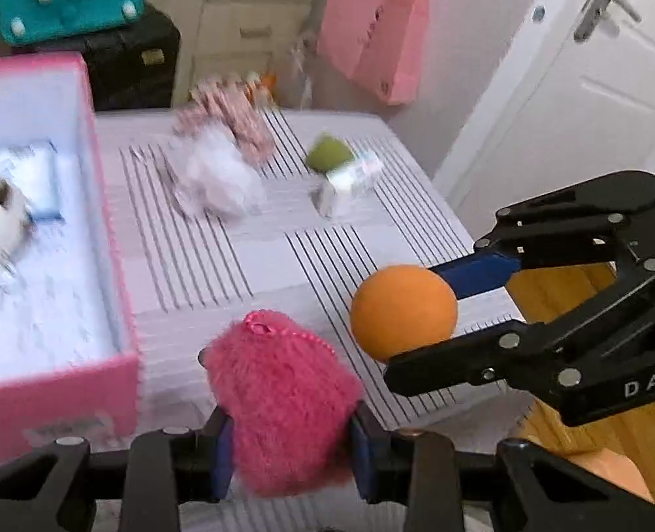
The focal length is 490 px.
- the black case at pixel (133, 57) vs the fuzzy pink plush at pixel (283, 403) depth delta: 75.1 cm.
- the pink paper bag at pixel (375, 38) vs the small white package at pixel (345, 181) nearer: The small white package.
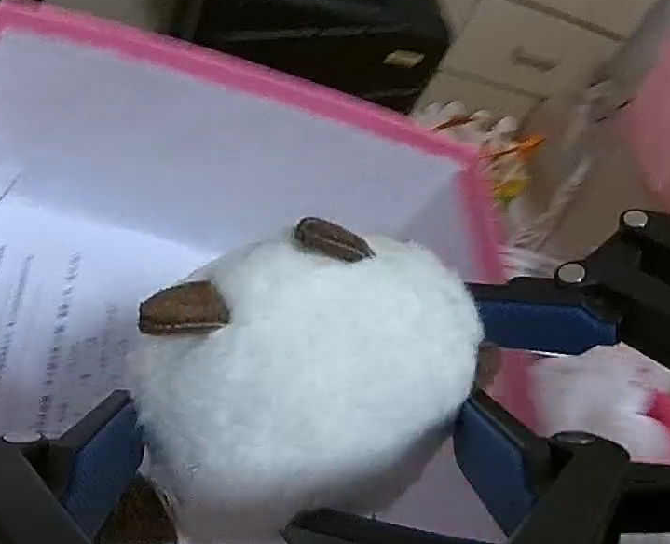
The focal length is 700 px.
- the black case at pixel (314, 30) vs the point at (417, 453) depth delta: 69.4 cm.
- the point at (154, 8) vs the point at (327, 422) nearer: The point at (327, 422).
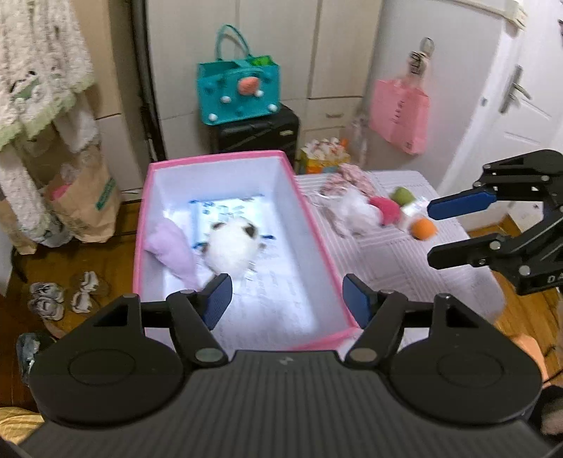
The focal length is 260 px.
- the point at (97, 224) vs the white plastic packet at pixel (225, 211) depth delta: 45.8 cm.
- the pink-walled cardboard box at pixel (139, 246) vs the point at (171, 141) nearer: The pink-walled cardboard box at pixel (139, 246).
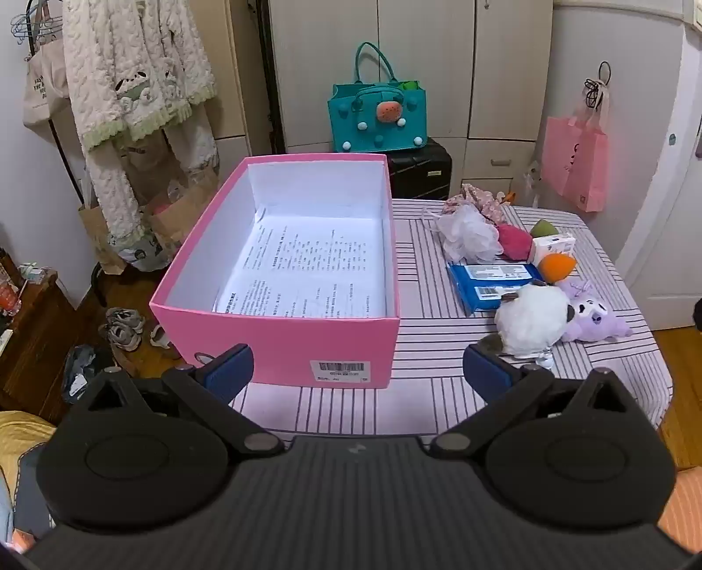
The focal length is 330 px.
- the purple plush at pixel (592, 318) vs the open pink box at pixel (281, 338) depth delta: 6.3 cm.
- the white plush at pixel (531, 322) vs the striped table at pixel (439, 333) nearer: The white plush.
